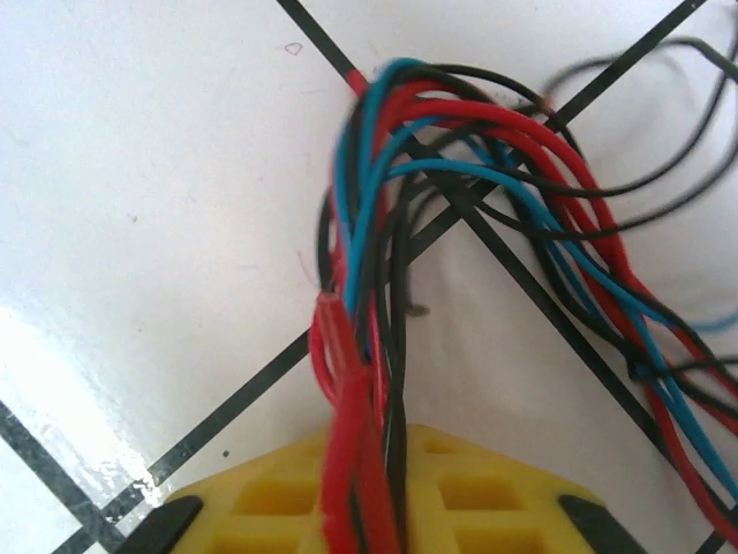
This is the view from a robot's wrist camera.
Query: does the camera sit more than 5 cm from the spot at <474, 196>
Format: JSON
Result: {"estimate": true}
Query: What's the depth to the spot at <218, 337> in centimetres? Format: JSON
Result: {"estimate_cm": 9.5}
Query: Of the spot at <706, 450> and the spot at <44, 502>, which sits deeper in the scene? Format: JSON
Result: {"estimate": "spot at <706, 450>"}
Query: Camera distance of the spot at <314, 87> in centimetres? Format: JSON
Result: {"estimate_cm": 10.2}
Query: Depth to the spot at <676, 167>, please. [centimetres] Format: JSON
Result: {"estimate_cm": 11.5}
Query: At what distance from the camera does the spot at <336, 261> appear in centimetres? Format: JSON
Result: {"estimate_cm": 9.7}
